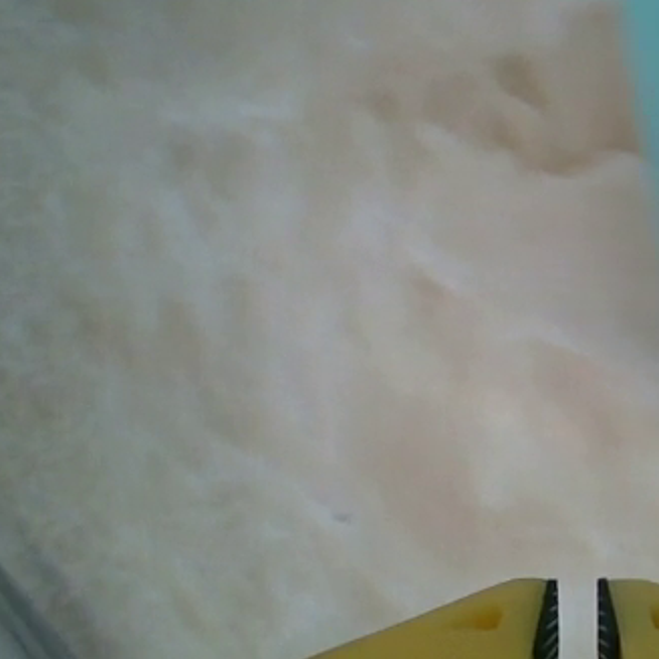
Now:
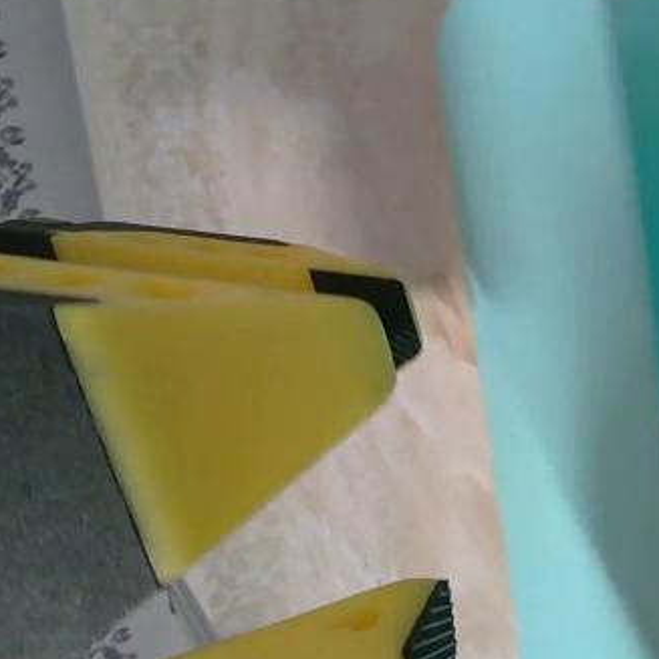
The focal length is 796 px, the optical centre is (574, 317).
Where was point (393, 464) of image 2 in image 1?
[390, 348]
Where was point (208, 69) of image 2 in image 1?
out of view
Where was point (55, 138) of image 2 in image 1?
out of view
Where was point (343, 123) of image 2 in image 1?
out of view
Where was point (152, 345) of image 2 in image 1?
out of view
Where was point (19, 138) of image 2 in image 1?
out of view
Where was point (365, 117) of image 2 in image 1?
out of view
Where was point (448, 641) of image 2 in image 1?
on the gripper
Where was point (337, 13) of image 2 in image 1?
out of view
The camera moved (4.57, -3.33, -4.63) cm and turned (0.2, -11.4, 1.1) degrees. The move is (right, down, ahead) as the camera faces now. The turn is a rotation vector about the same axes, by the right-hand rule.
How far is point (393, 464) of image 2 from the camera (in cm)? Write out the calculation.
Same point in image 1: (390, 348)
Lens distortion: small
Without the rotation = (390, 348) rotated by (-0.2, 11.4, -1.1) degrees = (552, 352)
Parallax in x = 552 - 393 = 159 px
Pixels from centre = 552 - 574 = -22 px
Depth = (focal length × move right - pixels from centre × move ahead) / parallax = (796 × 4.57 - (-22) × (-4.63)) / 159 = (3637.72 - 101.86) / 159 = 3535.86 / 159 = 22.2 cm
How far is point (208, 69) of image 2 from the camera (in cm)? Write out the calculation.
Same point in image 1: out of view, so can't triangulate
Depth by eye ≈ 29.1 cm
